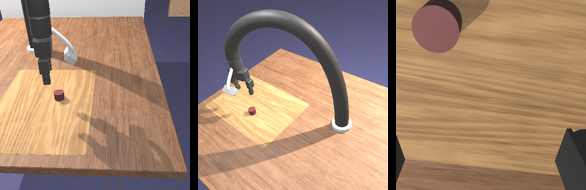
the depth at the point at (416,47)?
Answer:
The range from the camera to the point at (416,47) is 7.1 in.
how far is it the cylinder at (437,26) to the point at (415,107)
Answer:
The vector from the cylinder at (437,26) to the point at (415,107) has a length of 4.6 in.
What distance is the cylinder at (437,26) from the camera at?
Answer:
The distance from the camera to the cylinder at (437,26) is 5.6 in.
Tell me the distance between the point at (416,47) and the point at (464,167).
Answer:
A straight line from the point at (416,47) to the point at (464,167) would be 8.1 in long.
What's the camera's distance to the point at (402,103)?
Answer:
The z-distance from the camera to the point at (402,103) is 8.6 in.
